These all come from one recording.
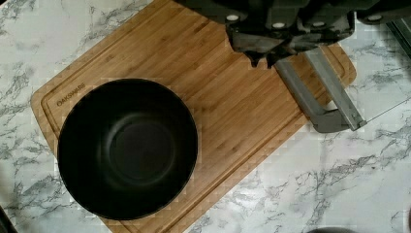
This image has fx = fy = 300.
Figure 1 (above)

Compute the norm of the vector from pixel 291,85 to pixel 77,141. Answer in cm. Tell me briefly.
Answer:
29.5 centimetres or so.
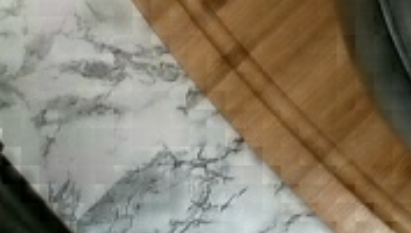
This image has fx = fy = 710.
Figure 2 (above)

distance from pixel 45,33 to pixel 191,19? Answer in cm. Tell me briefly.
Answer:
Around 7.0 centimetres.
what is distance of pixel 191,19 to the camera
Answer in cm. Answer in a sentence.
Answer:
It's 29.5 centimetres away.
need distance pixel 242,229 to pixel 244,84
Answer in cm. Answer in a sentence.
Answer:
It comes to 6.1 centimetres.
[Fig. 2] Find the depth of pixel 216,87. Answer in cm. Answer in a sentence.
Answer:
The depth is 29.2 centimetres.
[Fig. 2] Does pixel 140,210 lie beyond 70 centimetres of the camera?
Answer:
no
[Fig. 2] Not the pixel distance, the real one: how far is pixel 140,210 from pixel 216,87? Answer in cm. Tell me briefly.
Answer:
Around 6.3 centimetres.
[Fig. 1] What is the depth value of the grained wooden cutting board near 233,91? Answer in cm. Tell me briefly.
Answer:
About 43.6 centimetres.
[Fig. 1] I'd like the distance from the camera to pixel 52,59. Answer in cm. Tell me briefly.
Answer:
Estimated at 47.8 centimetres.
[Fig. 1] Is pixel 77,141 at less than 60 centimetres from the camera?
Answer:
yes
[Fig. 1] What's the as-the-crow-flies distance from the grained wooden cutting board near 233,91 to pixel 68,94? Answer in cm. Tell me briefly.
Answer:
24.5 centimetres or so.
